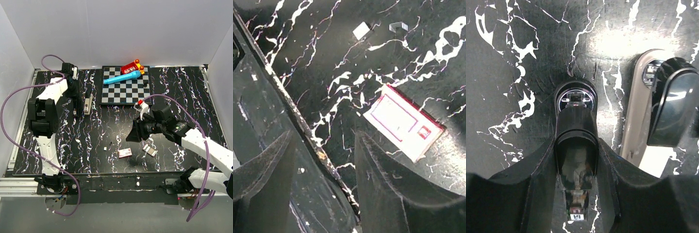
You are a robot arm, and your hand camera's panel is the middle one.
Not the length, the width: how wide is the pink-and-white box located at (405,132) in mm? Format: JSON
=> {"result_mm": 41}
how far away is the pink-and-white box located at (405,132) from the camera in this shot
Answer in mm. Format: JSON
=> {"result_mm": 270}
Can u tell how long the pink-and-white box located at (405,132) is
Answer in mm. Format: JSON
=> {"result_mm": 65}
